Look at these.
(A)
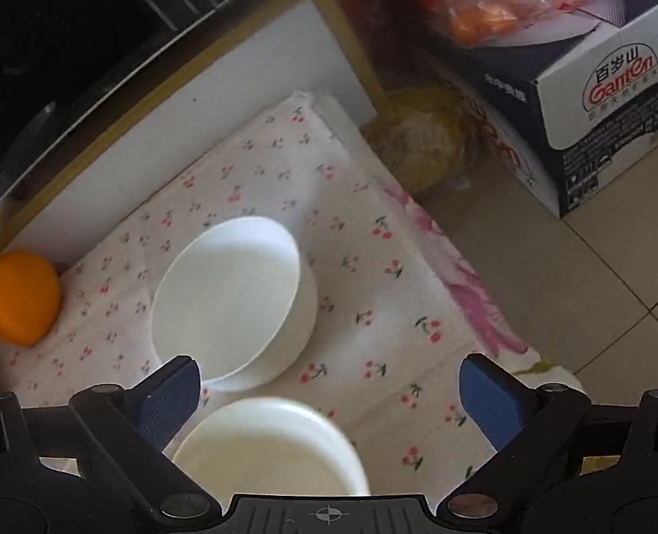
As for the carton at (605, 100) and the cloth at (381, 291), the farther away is the carton.
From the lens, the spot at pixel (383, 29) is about 70 cm away.
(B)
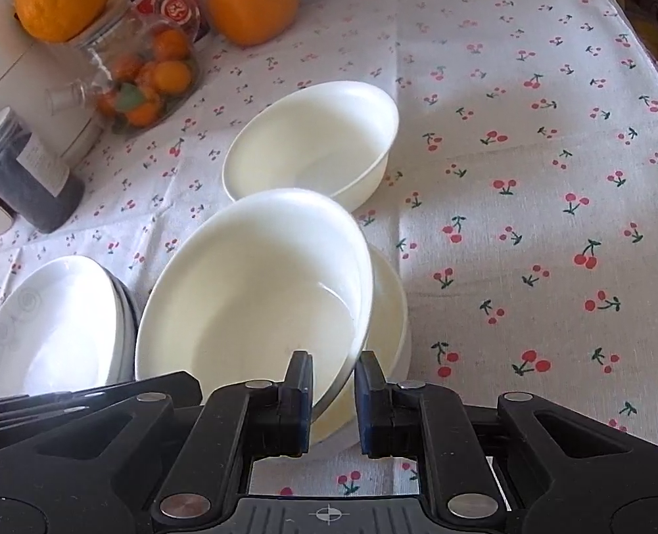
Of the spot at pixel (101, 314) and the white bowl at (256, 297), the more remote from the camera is the spot at pixel (101, 314).
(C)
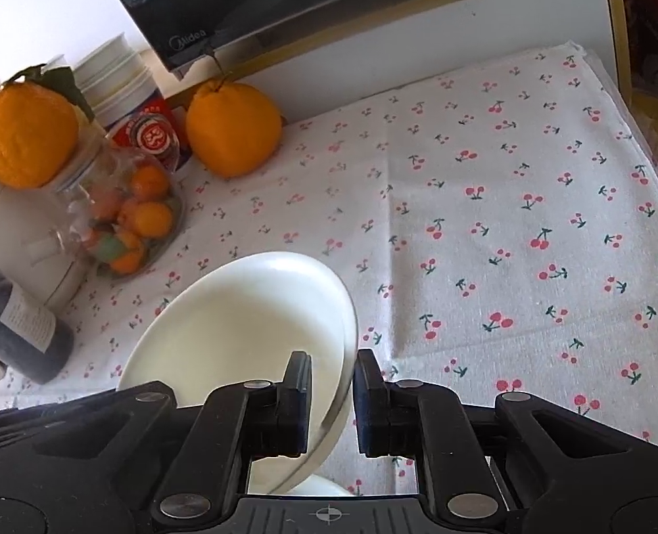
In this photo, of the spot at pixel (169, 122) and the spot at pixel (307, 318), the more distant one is the spot at pixel (169, 122).
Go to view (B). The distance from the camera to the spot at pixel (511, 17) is 36 cm.
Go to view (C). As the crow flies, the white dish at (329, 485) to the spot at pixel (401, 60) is 40 cm.
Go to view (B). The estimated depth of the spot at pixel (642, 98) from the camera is 26 cm.
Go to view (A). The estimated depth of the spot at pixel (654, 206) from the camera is 53 cm.
